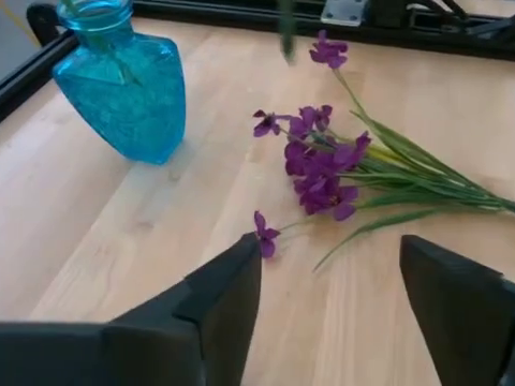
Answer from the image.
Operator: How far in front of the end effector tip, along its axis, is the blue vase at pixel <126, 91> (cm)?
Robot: Roughly 15.7 cm ahead of the tips.
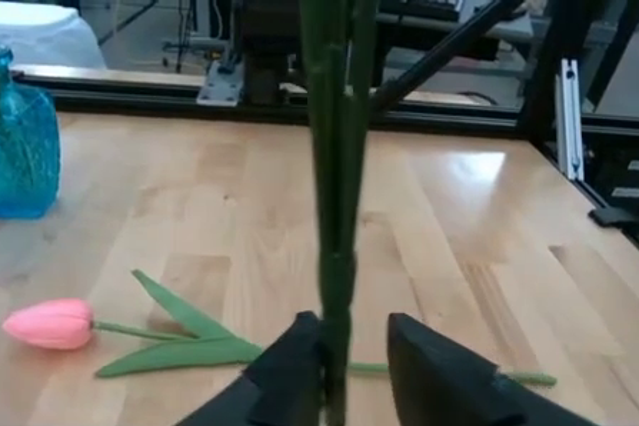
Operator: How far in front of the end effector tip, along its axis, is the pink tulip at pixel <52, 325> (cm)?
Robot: Roughly 14.1 cm ahead of the tips.
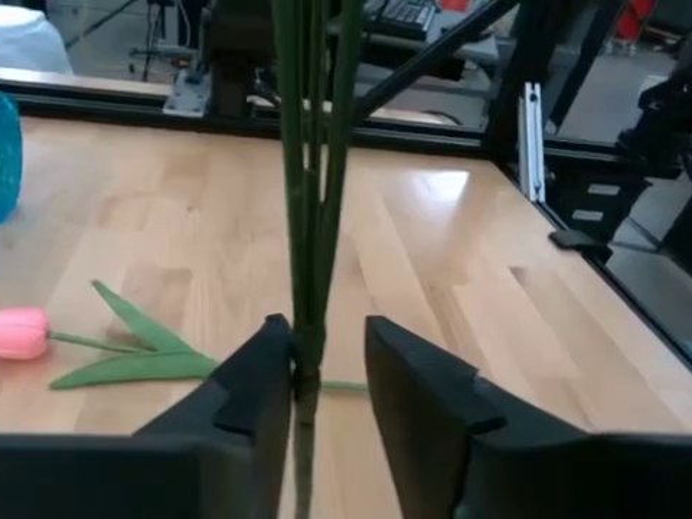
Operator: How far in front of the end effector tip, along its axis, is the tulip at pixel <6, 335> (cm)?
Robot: Roughly 13.7 cm ahead of the tips.
